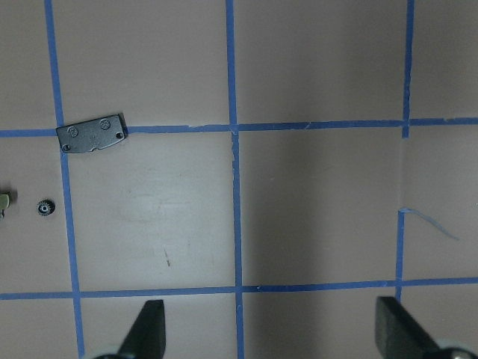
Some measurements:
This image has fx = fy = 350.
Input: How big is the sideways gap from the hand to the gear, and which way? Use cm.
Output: left by 29.0 cm
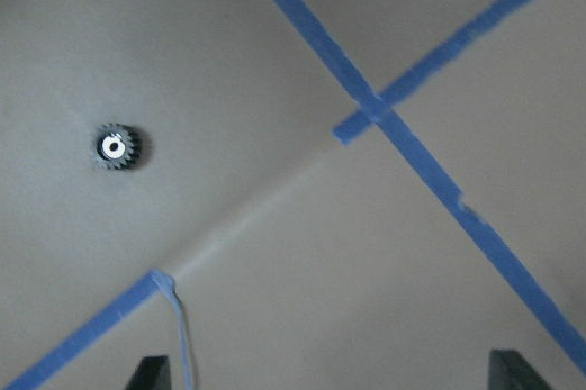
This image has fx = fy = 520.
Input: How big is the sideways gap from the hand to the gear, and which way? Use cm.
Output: left by 9.2 cm
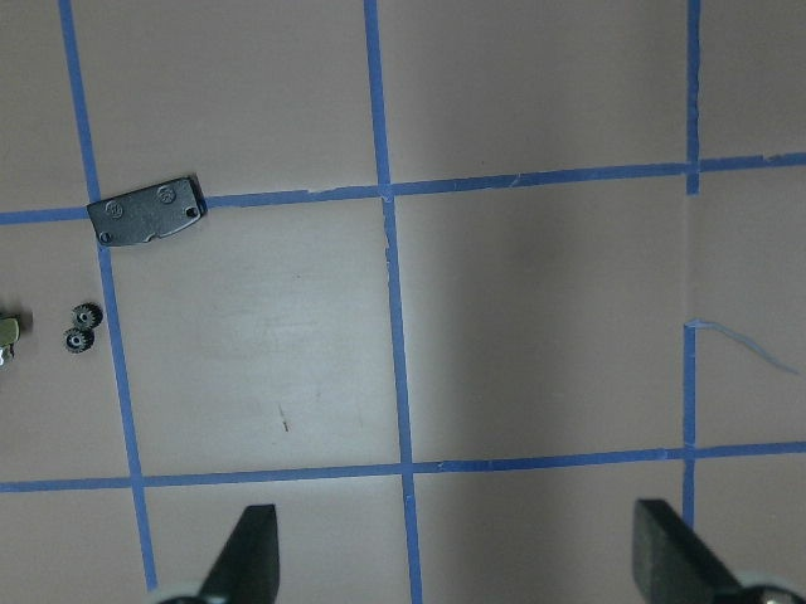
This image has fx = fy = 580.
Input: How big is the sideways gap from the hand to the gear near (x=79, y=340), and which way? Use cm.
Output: left by 29.0 cm
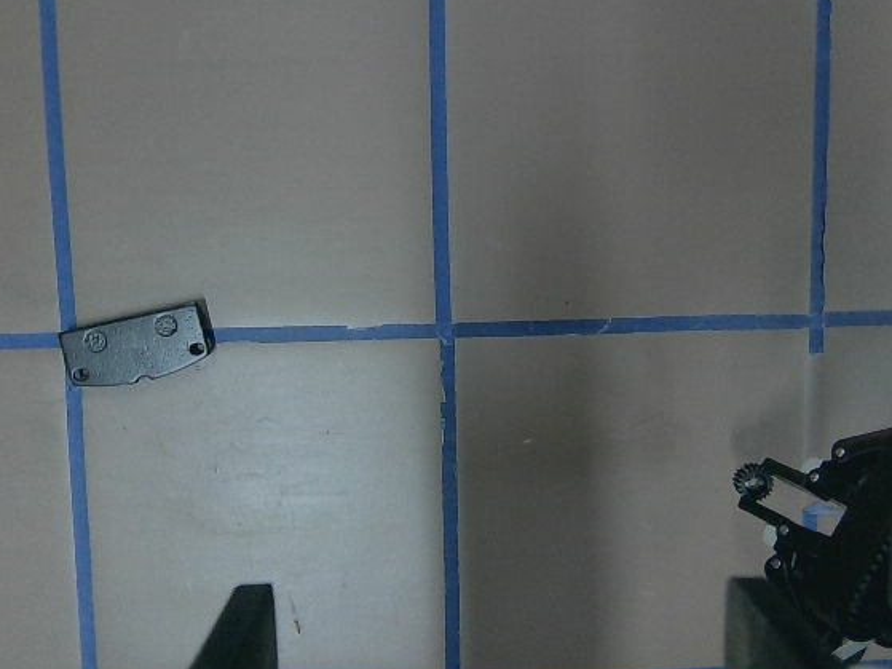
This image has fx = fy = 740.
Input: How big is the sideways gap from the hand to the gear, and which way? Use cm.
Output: right by 17.6 cm
